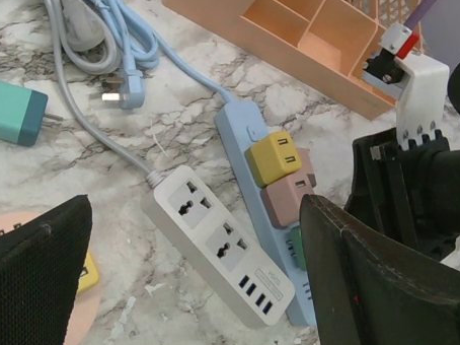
[request] In a list sorted by decreasing x-coordinate, would an object exactly at the image centre come after or before the teal plug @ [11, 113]?
[reply] before
[request] From the camera's view, a person staring at the teal plug hears 'look at the white power strip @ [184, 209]'. Which way do they turn, right or left?
[reply] right
